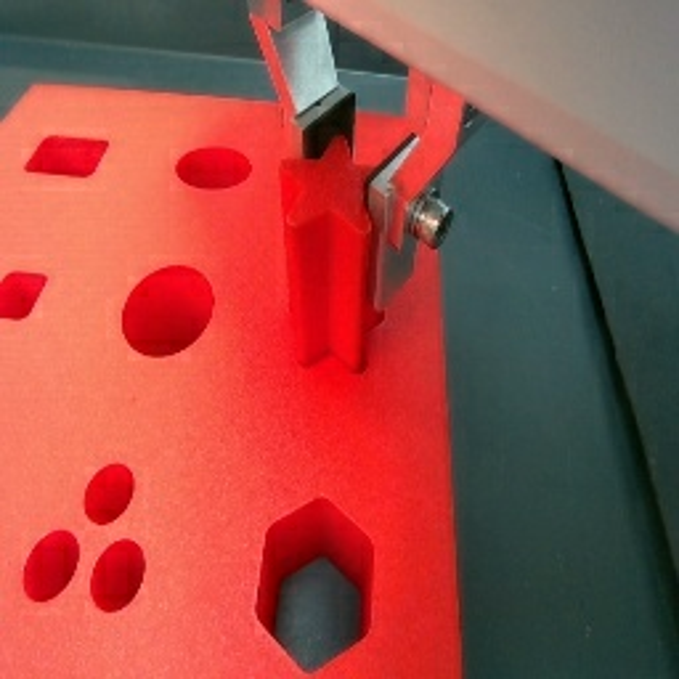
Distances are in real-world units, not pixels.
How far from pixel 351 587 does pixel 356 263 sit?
91mm

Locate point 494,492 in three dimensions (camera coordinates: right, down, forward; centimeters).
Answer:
(7.5, 5.3, 18.9)

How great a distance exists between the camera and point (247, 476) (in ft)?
0.450

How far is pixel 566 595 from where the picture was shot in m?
0.170

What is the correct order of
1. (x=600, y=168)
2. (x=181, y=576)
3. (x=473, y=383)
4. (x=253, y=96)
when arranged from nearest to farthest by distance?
1. (x=600, y=168)
2. (x=181, y=576)
3. (x=473, y=383)
4. (x=253, y=96)

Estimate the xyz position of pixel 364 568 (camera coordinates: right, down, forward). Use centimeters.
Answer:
(1.1, 5.9, 14.1)

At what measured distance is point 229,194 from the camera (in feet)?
0.644

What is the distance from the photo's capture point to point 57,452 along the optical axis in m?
0.135

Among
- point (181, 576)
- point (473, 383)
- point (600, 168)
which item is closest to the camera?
point (600, 168)

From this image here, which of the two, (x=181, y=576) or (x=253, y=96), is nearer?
(x=181, y=576)

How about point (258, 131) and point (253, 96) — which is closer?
point (258, 131)

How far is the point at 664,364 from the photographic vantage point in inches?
7.82

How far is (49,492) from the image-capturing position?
129 millimetres

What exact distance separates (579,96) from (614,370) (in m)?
0.200

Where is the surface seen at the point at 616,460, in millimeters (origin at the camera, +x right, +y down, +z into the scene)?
(138, 44, 199)

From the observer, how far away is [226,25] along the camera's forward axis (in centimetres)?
35.0

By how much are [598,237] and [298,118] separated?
0.697 ft

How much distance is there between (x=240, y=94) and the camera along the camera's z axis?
13.22 inches

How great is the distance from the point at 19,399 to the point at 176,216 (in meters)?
0.083

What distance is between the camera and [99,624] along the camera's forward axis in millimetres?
116

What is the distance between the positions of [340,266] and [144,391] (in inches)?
3.09

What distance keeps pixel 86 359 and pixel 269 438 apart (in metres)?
0.073

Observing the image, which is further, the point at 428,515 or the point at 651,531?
the point at 651,531
